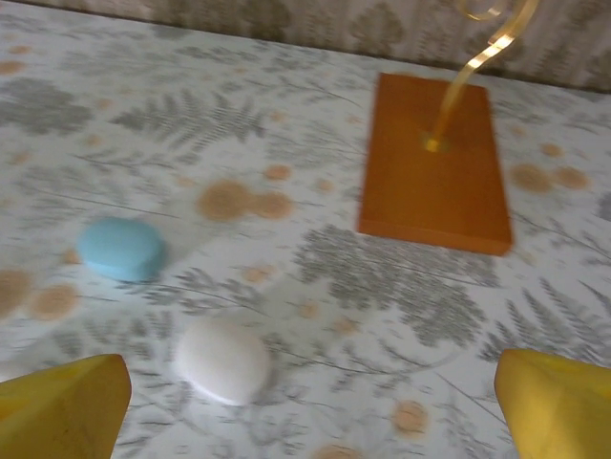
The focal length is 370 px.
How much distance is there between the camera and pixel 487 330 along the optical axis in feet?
0.845

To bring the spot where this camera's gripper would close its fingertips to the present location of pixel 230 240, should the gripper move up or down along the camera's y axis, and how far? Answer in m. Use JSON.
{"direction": "up", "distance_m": 0.027}

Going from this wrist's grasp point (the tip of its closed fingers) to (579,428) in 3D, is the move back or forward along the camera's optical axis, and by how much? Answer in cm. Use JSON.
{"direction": "back", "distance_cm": 2.6}

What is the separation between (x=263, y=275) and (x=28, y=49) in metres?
0.436

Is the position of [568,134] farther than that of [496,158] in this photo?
Yes

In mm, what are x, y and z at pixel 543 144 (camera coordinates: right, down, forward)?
(242, -86, 379)

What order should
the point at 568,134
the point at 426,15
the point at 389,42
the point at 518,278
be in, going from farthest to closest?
the point at 389,42 > the point at 426,15 > the point at 568,134 > the point at 518,278

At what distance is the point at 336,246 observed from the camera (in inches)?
11.60

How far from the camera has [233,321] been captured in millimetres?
254

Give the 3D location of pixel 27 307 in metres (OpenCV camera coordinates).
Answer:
(-0.195, 0.054, 0.255)

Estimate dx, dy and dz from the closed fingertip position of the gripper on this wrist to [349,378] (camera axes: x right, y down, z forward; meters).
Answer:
(0.025, 0.059, 0.142)

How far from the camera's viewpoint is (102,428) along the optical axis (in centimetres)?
8.4

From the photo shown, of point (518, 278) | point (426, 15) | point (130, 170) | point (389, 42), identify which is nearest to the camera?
point (518, 278)

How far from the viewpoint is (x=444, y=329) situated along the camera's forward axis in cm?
25.7

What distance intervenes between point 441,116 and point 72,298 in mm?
324

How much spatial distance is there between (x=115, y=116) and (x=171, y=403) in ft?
0.968

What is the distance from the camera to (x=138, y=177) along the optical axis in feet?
1.085

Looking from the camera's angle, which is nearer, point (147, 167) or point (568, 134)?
point (147, 167)

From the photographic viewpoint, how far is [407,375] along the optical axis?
0.238 m

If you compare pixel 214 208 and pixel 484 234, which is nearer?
pixel 484 234

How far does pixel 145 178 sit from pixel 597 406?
338mm

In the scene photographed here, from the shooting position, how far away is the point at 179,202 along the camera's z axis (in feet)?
1.036

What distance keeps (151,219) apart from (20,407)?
24.9 cm

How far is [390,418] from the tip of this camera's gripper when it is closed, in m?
0.158

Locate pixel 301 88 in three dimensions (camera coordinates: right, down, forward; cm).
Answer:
(-0.8, -15.9, 42.1)

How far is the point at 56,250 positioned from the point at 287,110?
249 millimetres

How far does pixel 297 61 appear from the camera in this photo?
45.4 centimetres
